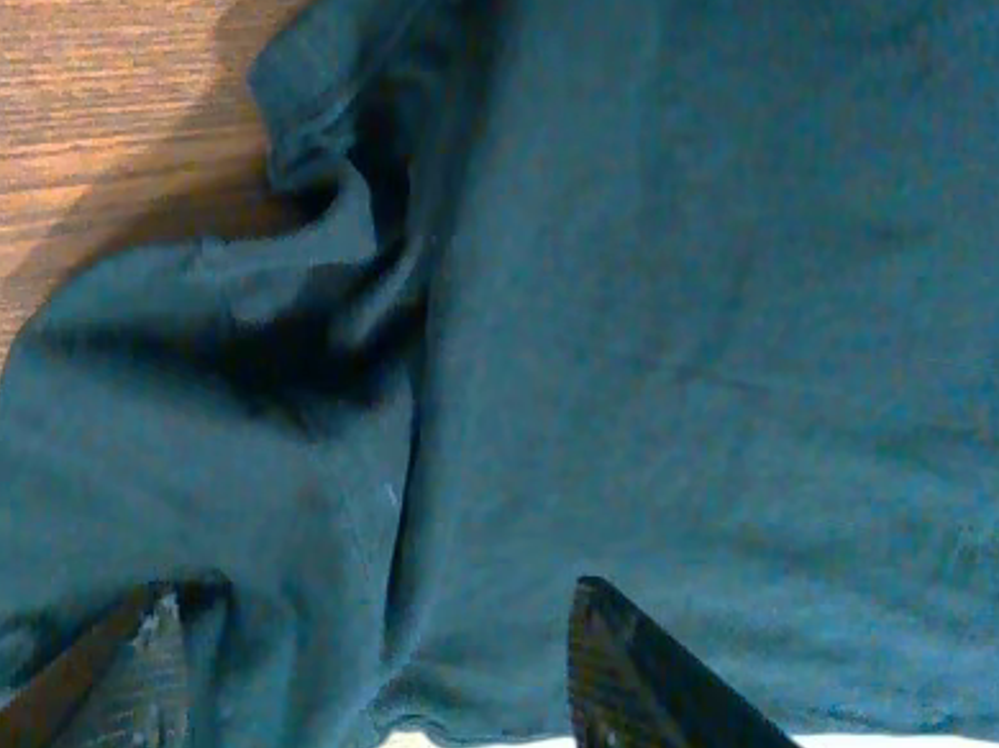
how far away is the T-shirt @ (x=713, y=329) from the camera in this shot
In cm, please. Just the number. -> 23.8
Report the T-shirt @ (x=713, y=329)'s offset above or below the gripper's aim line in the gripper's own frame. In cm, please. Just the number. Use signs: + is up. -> -3.2
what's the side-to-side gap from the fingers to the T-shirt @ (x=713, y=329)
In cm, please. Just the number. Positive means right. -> 9.6
